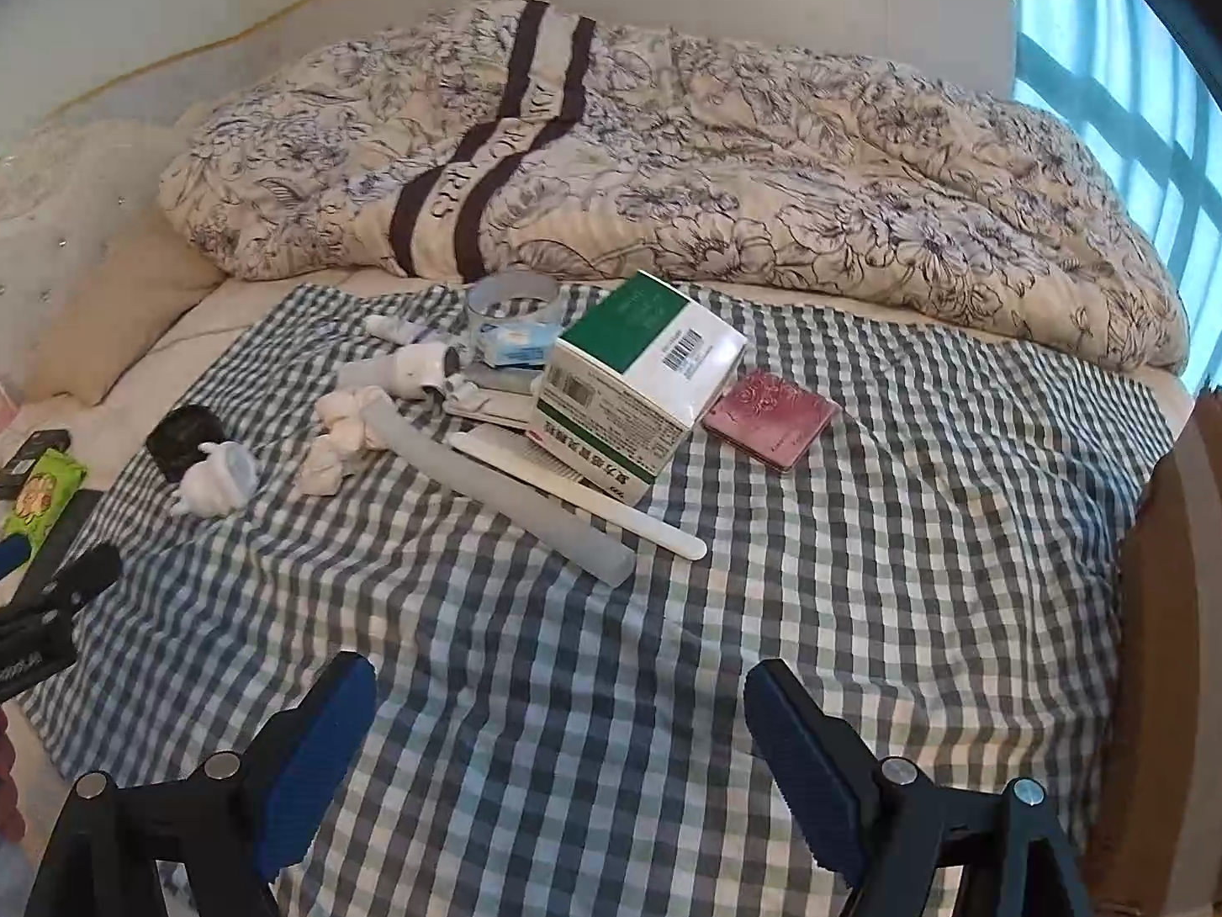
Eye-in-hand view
(1) Compared with 3 cm, is the cardboard box at (635, 373) narrower? Reply YES or NO.
Solution: NO.
(2) Is the red card to the left or right of the checkered cloth at (555, 848) in the image?
Solution: right
(3) The red card remains still. In the picture, must the checkered cloth at (555, 848) travel down or up to get to it?
Solution: up
(4) In the image, is the cardboard box at (635, 373) down or up with respect to the checkered cloth at (555, 848)?
Solution: up
(5) Does the red card lie closer to the camera than the checkered cloth at (555, 848), or farther from it?
Solution: farther
